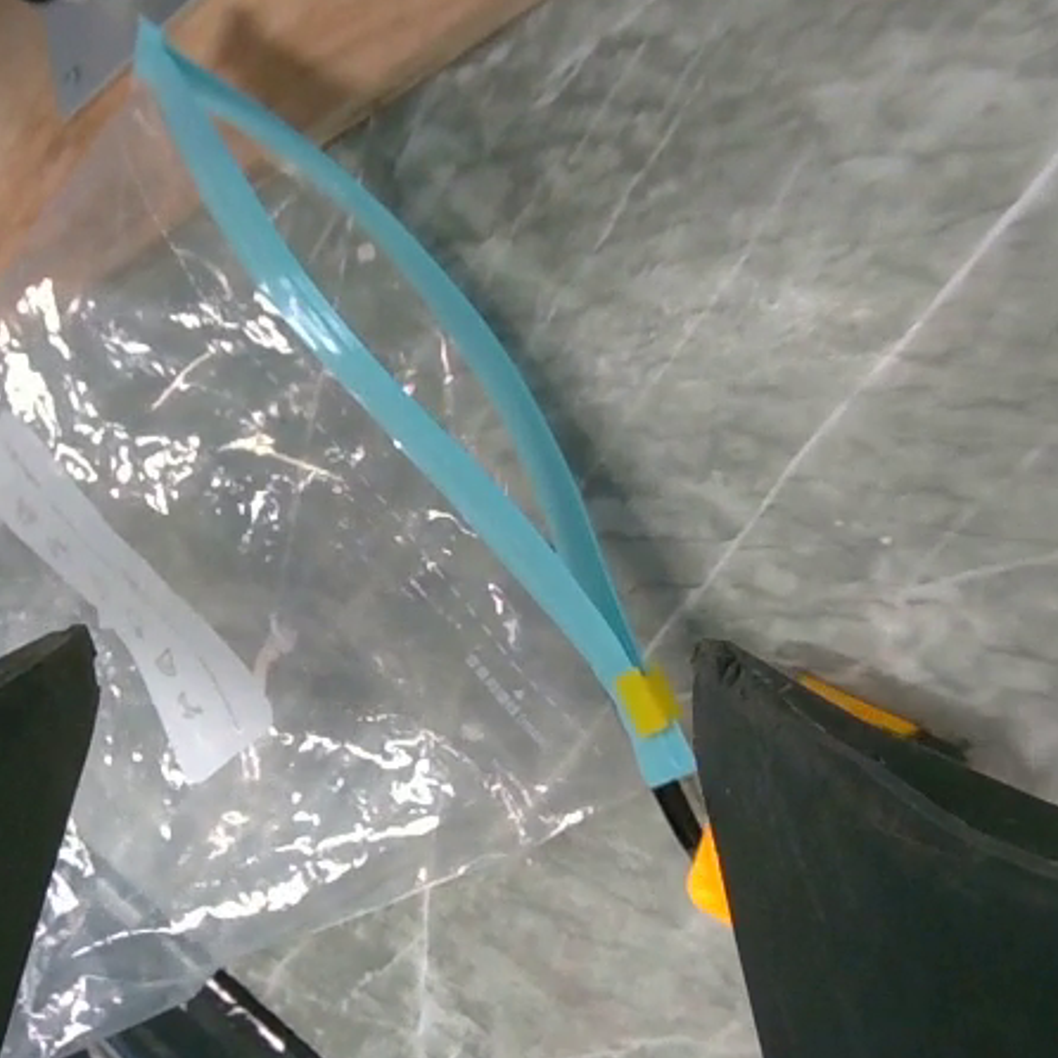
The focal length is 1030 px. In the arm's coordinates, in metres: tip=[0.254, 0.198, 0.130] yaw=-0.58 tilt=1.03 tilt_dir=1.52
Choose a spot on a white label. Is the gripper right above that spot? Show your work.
White label: at (209, 698)
Going straight down, the gripper lands at: (732, 593)
Error right in the picture ≈ -0.153 m
Error up in the picture ≈ -0.040 m
Picture right, in the arm's axes = (cos(yaw), sin(yaw)) = (cos(-0.58), sin(-0.58)) = (0.836, -0.548)
Picture up, in the arm's axes = (-sin(yaw), cos(yaw)) = (0.548, 0.836)
Move = error right * picture right + error up * picture up = -0.153 * (0.836, -0.548) + (-0.040) * (0.548, 0.836) = (-0.150, 0.050) m
Target = tip + move = (0.254, 0.198) + (-0.150, 0.050) = (0.104, 0.248) m
Distance to move = sqrt((-0.150)^2 + 0.050^2) = 0.158 m
Lined up (within 0.02 m)? 0.158 >= 0.02, so no
